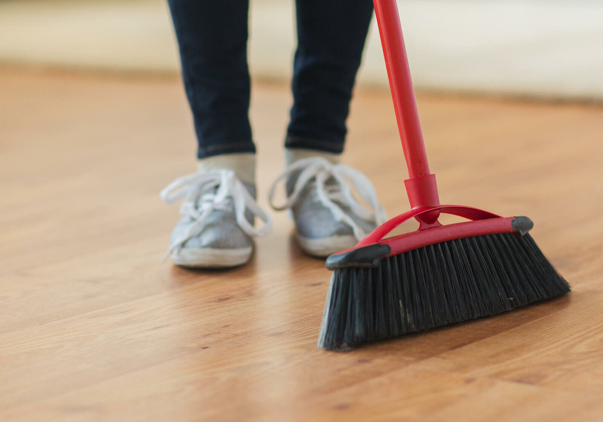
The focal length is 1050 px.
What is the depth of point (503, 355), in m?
1.097
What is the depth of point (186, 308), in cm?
123.1
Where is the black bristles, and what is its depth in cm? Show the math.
Pixel: (436, 288)
Edge pixels: (324, 316), (548, 262)
Size in pixels = √((548 - 324)² + (316 - 262)²) = 230 px
True size ≈ 25.3 cm
Depth = focal length × true size / size in pixels = 1050 × 25.3 / 230 = 115.5 cm
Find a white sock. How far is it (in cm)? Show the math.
Pixel: (232, 164)
Edge pixels: (196, 161), (255, 167)
Size in pixels = √((255 - 196)² + (167 - 161)²) = 59 px
True size ≈ 8.0 cm
Depth = focal length × true size / size in pixels = 1050 × 8.0 / 59 = 142.4 cm
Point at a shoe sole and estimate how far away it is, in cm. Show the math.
Pixel: (211, 257)
Edge pixels: (172, 259), (250, 256)
Size in pixels = √((250 - 172)² + (259 - 256)²) = 78 px
True size ≈ 10.1 cm
Depth = focal length × true size / size in pixels = 1050 × 10.1 / 78 = 136.0 cm
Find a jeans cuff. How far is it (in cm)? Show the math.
Pixel: (313, 144)
Edge pixels: (285, 141), (342, 148)
Size in pixels = √((342 - 285)² + (148 - 141)²) = 57 px
True size ≈ 8.2 cm
Depth = focal length × true size / size in pixels = 1050 × 8.2 / 57 = 151.1 cm
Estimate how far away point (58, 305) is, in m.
1.246
